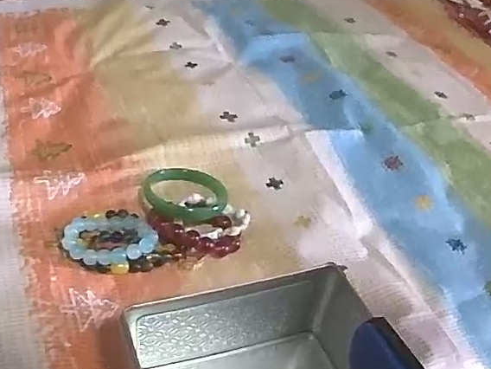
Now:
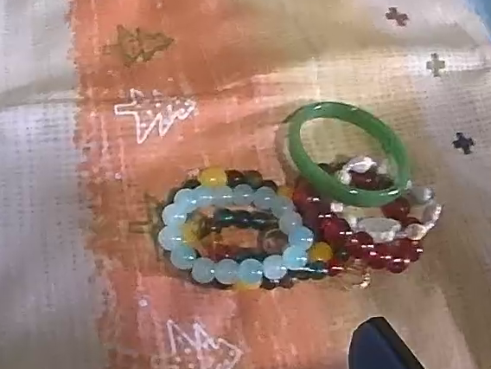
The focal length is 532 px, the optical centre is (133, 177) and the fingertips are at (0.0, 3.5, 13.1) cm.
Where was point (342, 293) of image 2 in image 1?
[185, 271]
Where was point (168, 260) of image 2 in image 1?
[68, 256]
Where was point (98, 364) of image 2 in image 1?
[25, 309]
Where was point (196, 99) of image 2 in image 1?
[85, 172]
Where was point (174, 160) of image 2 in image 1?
[72, 209]
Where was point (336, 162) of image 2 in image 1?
[177, 200]
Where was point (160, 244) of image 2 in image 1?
[63, 248]
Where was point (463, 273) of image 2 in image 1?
[273, 253]
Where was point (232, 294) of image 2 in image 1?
[111, 276]
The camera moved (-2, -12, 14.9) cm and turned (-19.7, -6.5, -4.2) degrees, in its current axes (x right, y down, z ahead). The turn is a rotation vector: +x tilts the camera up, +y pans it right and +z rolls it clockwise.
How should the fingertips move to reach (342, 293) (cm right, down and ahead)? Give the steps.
Same point in image 1: (185, 271)
Lens distortion: large, but it mostly cancels out here
Corrected for the turn = (185, 271) rotated by (19.7, 6.5, 4.2) degrees = (247, 92)
Disparity in y = 92 − 293 = -201 px
Pixels from centre = 92 − 177 = -85 px
Depth = (focal length × move down − pixels from centre × move ahead) / disparity = (532 × (-12) − (-85) × 14.9) / (-201) = (-6384 − (-1266.5)) / (-201) = -5117.5 / (-201) = 25.5 cm
Right of the camera ≈ 10.7 cm
Down from the camera ≈ 5.9 cm
Offset = (right, down, depth) − fingertips = (10.7, 5.9, 25.5) − (0.0, 3.5, 13.1) = (10.7, 2.4, 12.4) cm
Would closing now pinch that exact spot? no
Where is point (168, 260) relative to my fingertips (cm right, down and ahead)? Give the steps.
Same point in image 1: (68, 256)
Lens distortion: small
Corrected for the turn = (68, 256) rotated by (19.7, 6.5, 4.2) degrees = (130, 68)
Disparity in y = 68 − 260 = -192 px
Pixels from centre = 68 − 177 = -109 px
Depth = (focal length × move down − pixels from centre × move ahead) / disparity = (532 × (-12) − (-109) × 14.9) / (-192) = (-6384 − (-1624.1)) / (-192) = -4759.9 / (-192) = 24.8 cm
Right of the camera = (x − centre x) × depth / focal length = (168 − 133) × 24.8 / 532 = 1.6 cm
Down from the camera = (y − centre y) × depth / focal length = (260 − 177) × 24.8 / 532 = 3.9 cm
Offset = (right, down, depth) − fingertips = (1.6, 3.9, 24.8) − (0.0, 3.5, 13.1) = (1.6, 0.4, 11.7) cm
Would closing now pinch that exact spot? no
